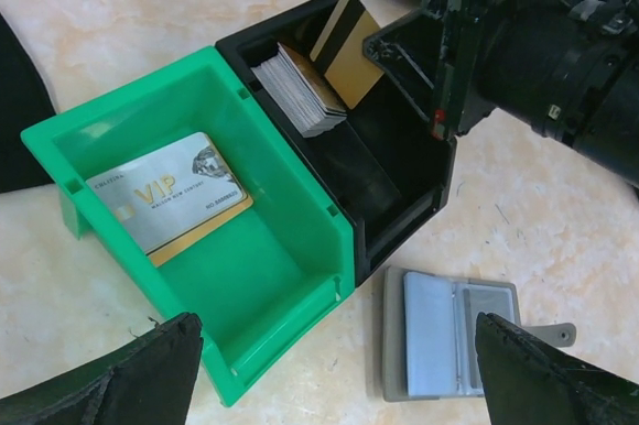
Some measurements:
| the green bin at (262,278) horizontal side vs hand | Left |
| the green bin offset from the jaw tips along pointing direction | 5 inches |
